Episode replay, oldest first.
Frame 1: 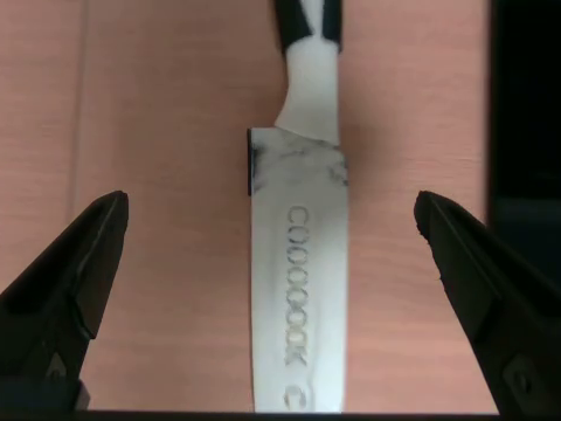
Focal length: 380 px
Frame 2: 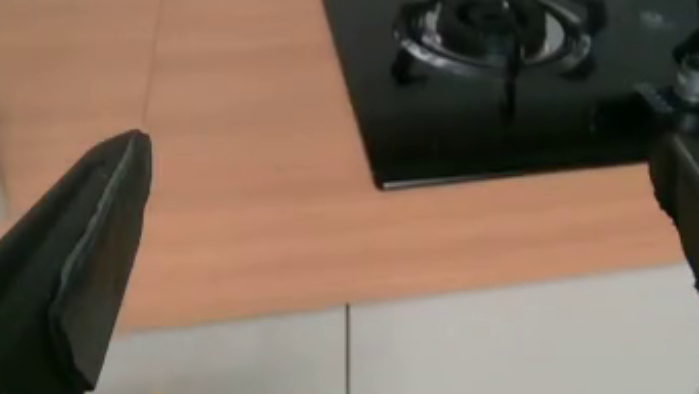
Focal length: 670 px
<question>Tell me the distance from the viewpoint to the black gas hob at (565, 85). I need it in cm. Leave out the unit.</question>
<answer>65.3</answer>
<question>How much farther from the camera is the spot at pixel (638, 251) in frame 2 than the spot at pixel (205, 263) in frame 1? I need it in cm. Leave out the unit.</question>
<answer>31.4</answer>
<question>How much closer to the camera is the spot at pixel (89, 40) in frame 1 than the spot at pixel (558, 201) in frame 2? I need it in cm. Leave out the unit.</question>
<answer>34.2</answer>
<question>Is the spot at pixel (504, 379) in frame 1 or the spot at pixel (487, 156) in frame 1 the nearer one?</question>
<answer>spot at pixel (504, 379) in frame 1</answer>
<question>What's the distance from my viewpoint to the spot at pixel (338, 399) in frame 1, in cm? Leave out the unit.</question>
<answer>18.0</answer>
